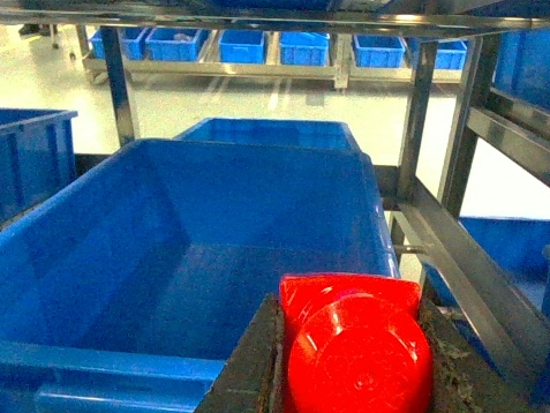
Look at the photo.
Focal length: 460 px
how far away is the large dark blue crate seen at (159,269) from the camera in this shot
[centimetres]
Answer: 65.0 cm
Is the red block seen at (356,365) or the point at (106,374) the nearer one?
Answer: the red block seen at (356,365)
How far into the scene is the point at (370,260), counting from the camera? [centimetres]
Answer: 41.0 cm
